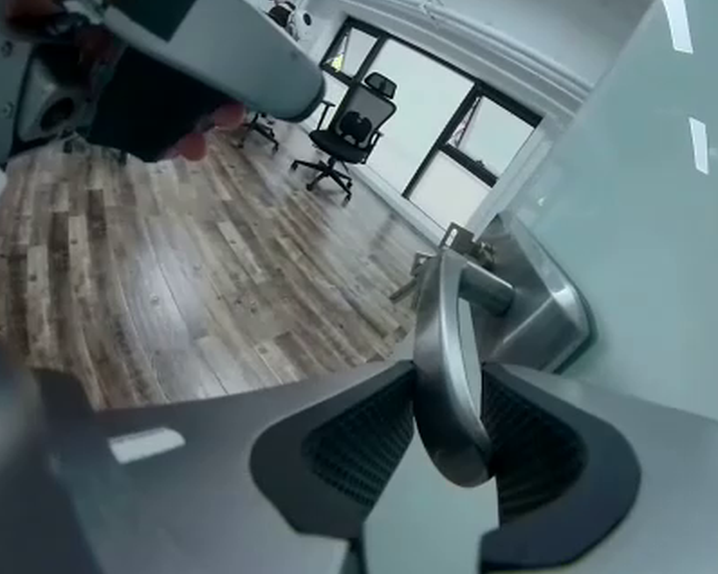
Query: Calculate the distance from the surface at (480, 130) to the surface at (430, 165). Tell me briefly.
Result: I'd say 0.68 m.
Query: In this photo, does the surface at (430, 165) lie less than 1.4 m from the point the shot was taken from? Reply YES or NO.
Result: NO
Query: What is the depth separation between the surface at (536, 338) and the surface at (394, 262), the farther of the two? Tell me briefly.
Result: By about 1.97 m.
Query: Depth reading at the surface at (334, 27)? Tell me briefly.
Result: 2.88 m, roughly.
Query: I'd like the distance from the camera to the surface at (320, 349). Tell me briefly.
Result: Depth: 1.32 m.
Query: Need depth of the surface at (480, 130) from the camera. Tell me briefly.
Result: Close to 2.29 m.
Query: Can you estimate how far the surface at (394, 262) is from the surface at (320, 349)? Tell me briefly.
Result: I get 1.01 m.
